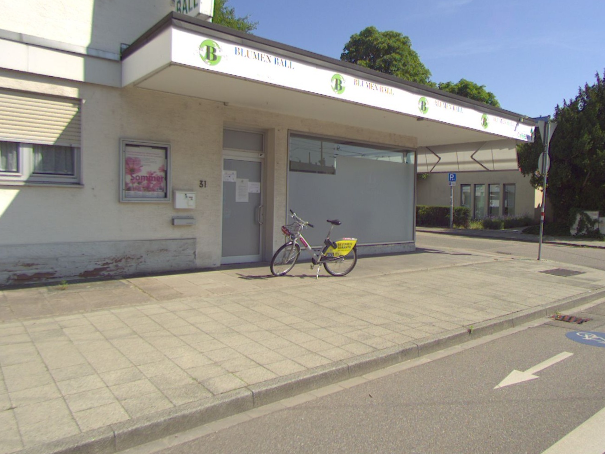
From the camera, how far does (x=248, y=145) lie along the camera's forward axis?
9.23m

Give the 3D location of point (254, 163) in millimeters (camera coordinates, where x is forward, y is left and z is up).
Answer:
(9281, 973, 1226)

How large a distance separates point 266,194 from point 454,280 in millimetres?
4049

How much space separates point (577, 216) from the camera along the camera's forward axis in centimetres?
1877

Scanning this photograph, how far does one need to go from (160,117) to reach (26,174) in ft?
7.31

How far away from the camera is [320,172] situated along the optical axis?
33.6ft

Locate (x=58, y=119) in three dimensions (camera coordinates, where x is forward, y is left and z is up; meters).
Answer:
(7.14, 3.69, 1.57)

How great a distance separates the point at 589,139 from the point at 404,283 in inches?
565

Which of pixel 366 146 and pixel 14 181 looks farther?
pixel 366 146

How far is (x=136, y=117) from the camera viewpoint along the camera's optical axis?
7845mm

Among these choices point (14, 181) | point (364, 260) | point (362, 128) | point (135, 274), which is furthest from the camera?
point (362, 128)

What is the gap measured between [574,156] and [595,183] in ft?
4.50

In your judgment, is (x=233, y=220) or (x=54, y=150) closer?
(x=54, y=150)

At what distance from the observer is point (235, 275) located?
8070 millimetres

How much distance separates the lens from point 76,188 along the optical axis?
24.0 feet

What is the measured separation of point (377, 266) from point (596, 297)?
3.99 m

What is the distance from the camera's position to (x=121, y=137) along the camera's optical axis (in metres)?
7.65

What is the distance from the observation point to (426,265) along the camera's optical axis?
9982 mm

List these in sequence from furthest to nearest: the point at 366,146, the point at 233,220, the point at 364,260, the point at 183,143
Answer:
the point at 366,146
the point at 364,260
the point at 233,220
the point at 183,143

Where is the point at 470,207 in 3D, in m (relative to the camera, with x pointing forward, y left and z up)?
(28.14, -10.52, 1.16)

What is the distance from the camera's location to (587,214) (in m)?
18.4

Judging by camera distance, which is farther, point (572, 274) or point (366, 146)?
point (366, 146)

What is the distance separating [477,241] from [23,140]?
48.2 ft
